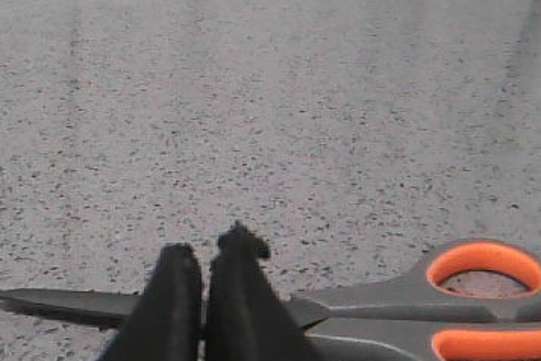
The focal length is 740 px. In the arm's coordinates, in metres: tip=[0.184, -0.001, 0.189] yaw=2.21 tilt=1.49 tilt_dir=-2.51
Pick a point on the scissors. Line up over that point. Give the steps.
Scissors: pixel (402, 339)
Going straight down, the gripper lands: below the picture
Gap right in the picture: about 0.064 m
Gap up in the picture: about 0.079 m
Picture right, in the arm's axes = (cos(yaw), sin(yaw)) = (cos(2.21), sin(2.21)) = (-0.597, 0.803)
Picture up, in the arm's axes = (-sin(yaw), cos(yaw)) = (-0.803, -0.597)
Move = gap right * picture right + gap up * picture up = 0.064 * (-0.597, 0.803) + 0.079 * (-0.803, -0.597) = (-0.102, 0.004) m
New position = tip + move = (0.184, -0.001) + (-0.102, 0.004) = (0.082, 0.003) m
Distance to move = sqrt((-0.102)^2 + 0.004^2) = 0.102 m
Lined up to begin with (within 0.02 m)? 0.102 >= 0.02, so no
